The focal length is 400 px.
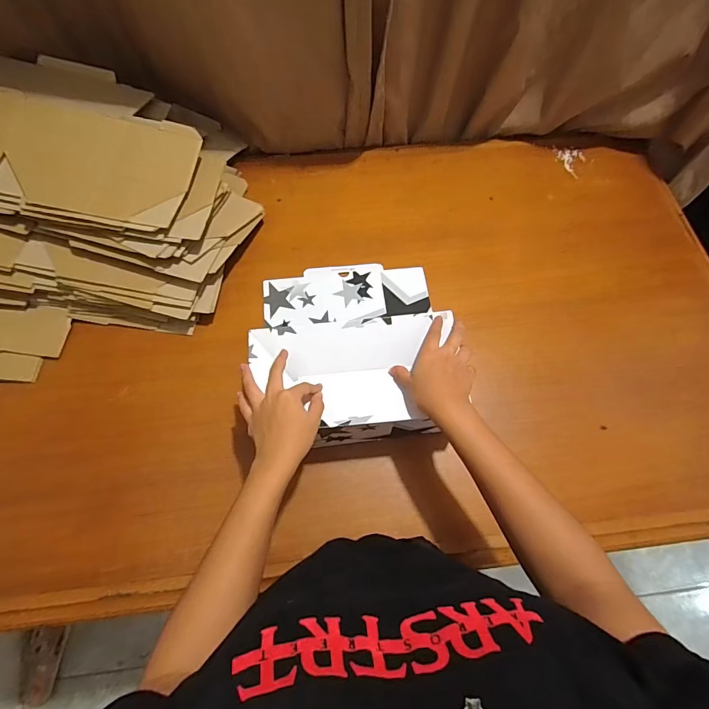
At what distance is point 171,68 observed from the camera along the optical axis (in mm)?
684

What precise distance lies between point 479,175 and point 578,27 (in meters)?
0.25

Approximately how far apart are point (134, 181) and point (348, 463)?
52.6 cm

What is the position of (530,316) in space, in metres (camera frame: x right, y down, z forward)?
(0.297, -0.064, 0.675)

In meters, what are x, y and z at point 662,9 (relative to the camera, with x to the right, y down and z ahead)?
(0.459, -0.515, 0.598)

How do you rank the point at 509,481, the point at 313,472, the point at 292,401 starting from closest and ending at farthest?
the point at 509,481, the point at 292,401, the point at 313,472

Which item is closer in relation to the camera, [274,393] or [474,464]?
[474,464]

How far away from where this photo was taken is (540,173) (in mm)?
791

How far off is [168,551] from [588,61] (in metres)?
0.99

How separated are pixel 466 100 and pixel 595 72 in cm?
21.1

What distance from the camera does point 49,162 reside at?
59.3cm

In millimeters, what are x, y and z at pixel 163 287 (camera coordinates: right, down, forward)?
(-292, -103, 615)

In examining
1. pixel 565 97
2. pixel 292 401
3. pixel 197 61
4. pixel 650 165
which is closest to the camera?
pixel 292 401

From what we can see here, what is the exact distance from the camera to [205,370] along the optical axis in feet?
2.06

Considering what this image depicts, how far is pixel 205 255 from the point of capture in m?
0.63

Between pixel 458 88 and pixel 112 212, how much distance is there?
24.35 inches

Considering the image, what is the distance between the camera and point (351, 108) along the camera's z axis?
71.2 cm

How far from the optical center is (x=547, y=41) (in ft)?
2.17

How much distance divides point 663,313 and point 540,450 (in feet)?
1.09

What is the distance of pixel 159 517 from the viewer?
542 millimetres

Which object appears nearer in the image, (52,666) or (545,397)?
(545,397)

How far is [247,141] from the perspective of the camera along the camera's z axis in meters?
0.79

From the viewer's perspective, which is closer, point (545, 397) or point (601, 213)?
point (545, 397)
